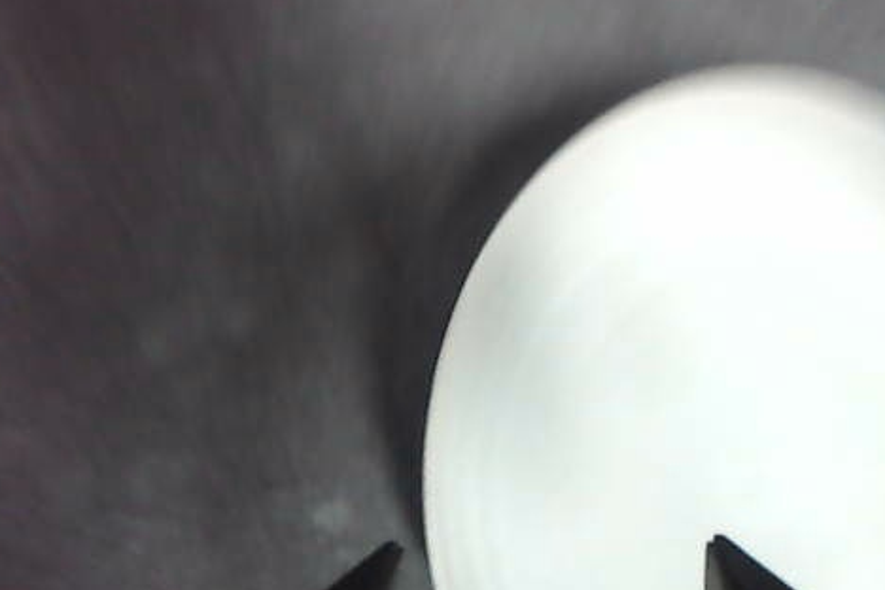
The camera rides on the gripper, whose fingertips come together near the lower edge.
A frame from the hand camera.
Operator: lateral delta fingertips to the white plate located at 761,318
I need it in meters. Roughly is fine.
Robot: 0.06 m to the right
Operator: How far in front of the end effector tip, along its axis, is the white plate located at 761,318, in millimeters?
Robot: Around 140 mm
